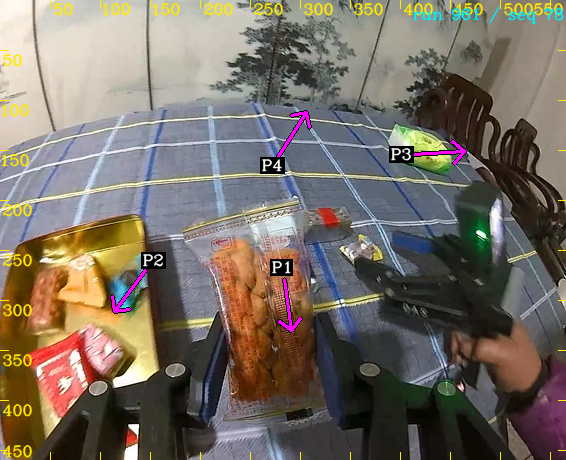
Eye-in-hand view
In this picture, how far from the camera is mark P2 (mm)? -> Approx. 218 mm
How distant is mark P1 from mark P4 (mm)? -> Approx. 592 mm
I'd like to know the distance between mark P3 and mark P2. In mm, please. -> Approx. 1292 mm
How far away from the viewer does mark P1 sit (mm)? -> Approx. 111 mm
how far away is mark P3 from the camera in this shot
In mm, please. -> Approx. 940 mm
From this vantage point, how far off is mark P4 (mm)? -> Approx. 600 mm
